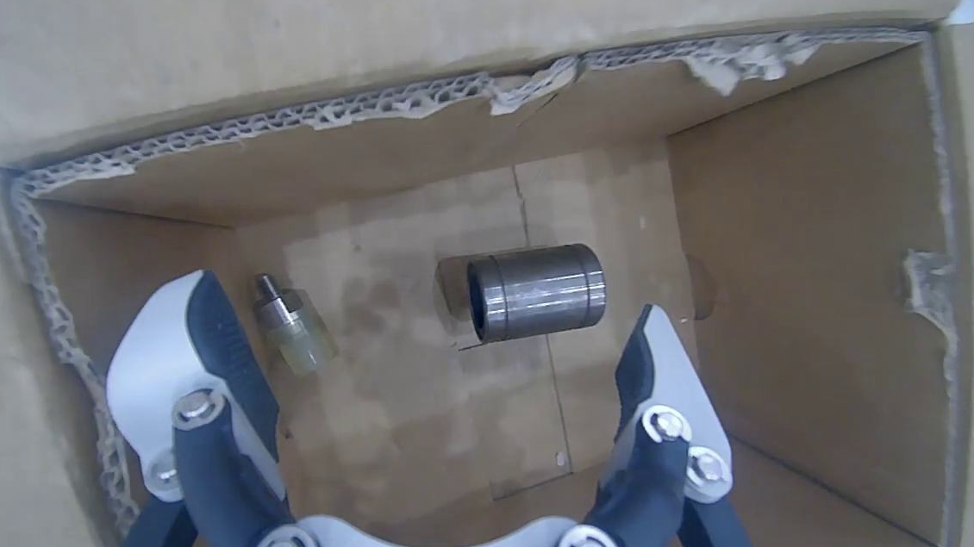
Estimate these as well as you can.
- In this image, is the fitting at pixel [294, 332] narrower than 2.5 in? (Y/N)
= Y
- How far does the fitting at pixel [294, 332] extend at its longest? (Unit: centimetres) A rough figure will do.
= 6
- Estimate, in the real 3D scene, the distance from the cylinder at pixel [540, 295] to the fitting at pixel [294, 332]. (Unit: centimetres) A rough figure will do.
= 13
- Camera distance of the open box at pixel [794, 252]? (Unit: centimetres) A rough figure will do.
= 21
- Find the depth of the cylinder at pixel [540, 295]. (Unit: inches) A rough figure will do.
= 9
